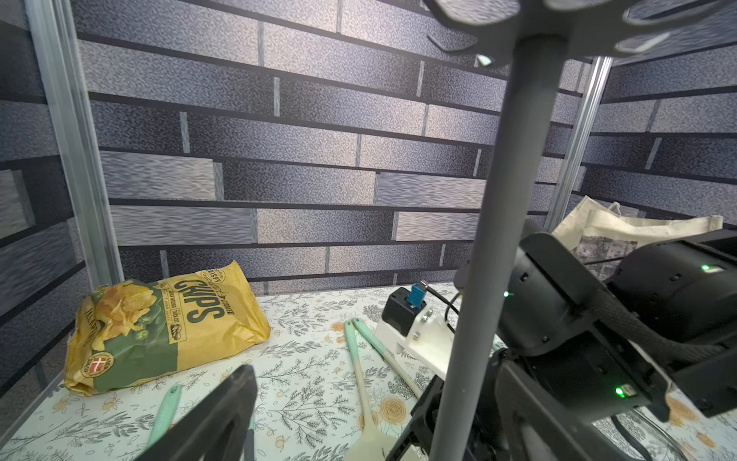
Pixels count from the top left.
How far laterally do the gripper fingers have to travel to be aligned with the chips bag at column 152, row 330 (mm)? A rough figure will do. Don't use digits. left by three hundred nineteen millimetres
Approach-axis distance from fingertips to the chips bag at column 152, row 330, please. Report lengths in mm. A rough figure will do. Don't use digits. two hundred nine millimetres
